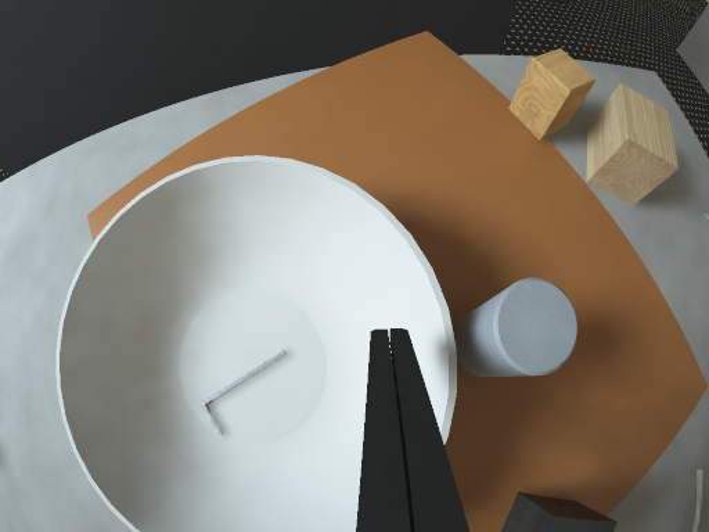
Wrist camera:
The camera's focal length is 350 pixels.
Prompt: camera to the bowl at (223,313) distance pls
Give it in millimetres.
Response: Along the camera's viewing axis, the bowl at (223,313) is 173 mm out.

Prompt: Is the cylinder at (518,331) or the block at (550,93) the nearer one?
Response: In this photo, of the cylinder at (518,331) and the block at (550,93), the one closer to the camera is the cylinder.

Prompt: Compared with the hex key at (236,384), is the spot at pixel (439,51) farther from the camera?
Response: yes

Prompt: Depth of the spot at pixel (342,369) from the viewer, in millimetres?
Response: From where the picture was taken, the spot at pixel (342,369) is about 162 mm away.

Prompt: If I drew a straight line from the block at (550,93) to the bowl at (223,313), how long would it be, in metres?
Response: The segment joining the block at (550,93) and the bowl at (223,313) has a length of 0.224 m.

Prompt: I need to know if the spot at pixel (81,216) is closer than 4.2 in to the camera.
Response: no

